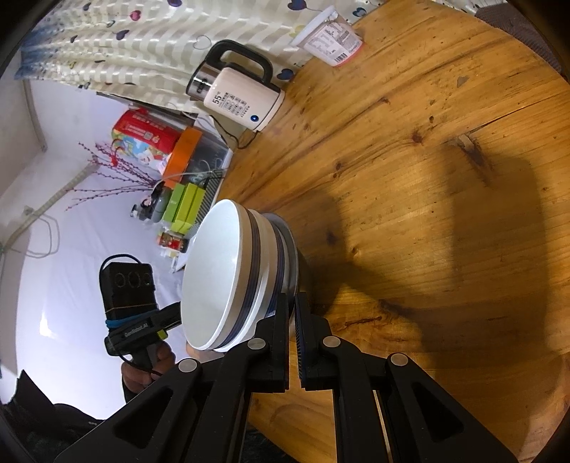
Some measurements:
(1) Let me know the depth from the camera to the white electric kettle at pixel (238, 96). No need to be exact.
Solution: 0.44 m
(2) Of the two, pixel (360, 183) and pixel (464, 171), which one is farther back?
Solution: Pixel (360, 183)
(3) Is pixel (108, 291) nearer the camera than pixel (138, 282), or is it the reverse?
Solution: Pixel (108, 291)
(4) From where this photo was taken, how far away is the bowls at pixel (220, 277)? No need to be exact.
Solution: 0.18 m
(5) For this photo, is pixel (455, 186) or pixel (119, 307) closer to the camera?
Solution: Pixel (455, 186)
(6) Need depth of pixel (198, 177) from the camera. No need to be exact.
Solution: 0.80 m
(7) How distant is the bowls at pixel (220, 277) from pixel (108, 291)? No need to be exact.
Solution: 0.16 m
